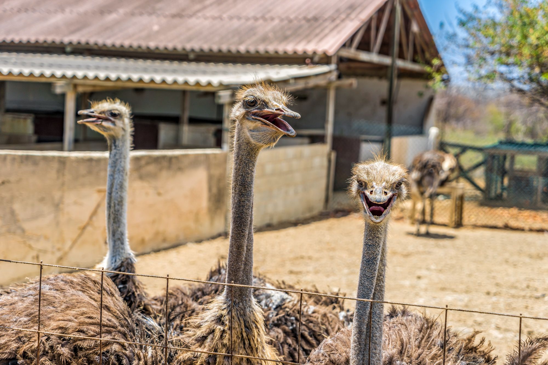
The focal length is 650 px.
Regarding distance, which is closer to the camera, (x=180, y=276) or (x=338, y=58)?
(x=180, y=276)

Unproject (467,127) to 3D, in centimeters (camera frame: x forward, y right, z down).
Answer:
(3388, 1002, -287)

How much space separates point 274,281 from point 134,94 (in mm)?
9514

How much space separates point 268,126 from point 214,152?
5964 mm

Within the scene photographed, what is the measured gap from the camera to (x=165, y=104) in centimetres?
1367

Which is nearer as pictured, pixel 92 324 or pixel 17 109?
pixel 92 324

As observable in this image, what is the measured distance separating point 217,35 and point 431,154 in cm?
517

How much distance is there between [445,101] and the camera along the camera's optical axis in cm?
2472

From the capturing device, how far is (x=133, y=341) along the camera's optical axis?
3.39 meters

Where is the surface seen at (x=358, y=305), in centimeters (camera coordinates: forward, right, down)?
(291, 38, 55)

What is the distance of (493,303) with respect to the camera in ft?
20.8

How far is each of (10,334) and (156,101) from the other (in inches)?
428

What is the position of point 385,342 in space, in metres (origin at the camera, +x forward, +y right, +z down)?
(3.37, 0.58, 0.83)

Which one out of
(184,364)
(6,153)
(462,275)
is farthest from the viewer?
(462,275)

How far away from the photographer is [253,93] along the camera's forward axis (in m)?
3.13

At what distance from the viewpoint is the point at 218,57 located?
496 inches

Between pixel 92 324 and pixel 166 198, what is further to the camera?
pixel 166 198

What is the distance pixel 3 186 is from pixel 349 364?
4.41 meters

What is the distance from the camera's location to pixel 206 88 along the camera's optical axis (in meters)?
8.93

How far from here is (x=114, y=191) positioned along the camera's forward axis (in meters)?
4.51

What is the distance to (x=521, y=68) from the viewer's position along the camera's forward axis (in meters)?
12.0

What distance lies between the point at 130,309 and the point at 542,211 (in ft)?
32.2

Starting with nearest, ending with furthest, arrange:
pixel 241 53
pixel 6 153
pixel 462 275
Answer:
pixel 6 153 < pixel 462 275 < pixel 241 53
